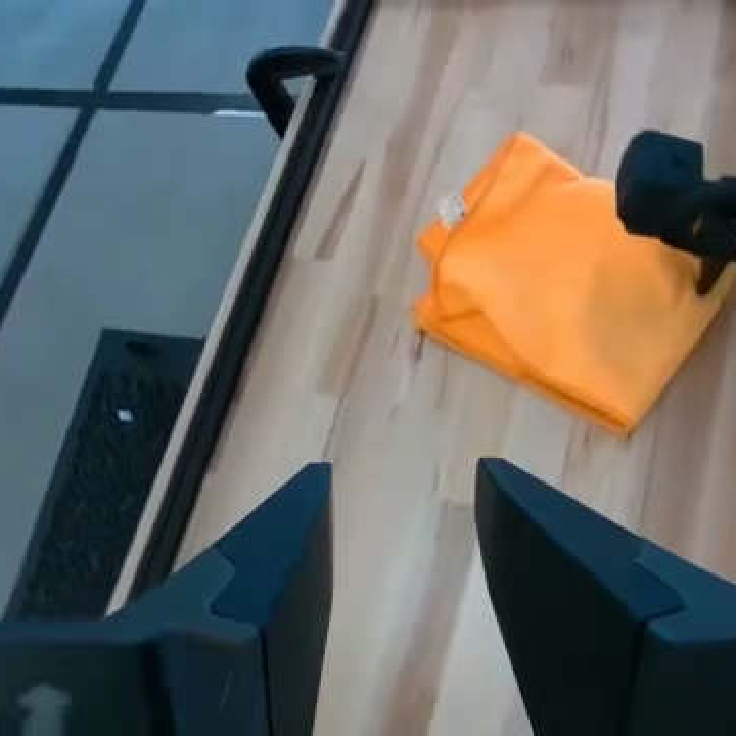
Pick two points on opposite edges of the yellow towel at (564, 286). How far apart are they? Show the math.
Actual size ≈ 21.4 cm
Opposite edges: (440, 210), (682, 359)
Size in pixels = √((682 − 440)² + (359 − 210)²) = 284 px
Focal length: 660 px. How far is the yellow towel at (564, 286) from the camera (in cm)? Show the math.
Distance from the camera = focal length × actual size ÷ size in pixels = 660 × 21.4 ÷ 284 = 49.7 cm
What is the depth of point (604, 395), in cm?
44.5
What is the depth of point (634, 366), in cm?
45.0
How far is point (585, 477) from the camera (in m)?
0.45
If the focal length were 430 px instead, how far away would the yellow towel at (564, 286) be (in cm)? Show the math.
Distance from the camera = focal length × actual size ÷ size in pixels = 430 × 21.4 ÷ 284 = 32.4 cm
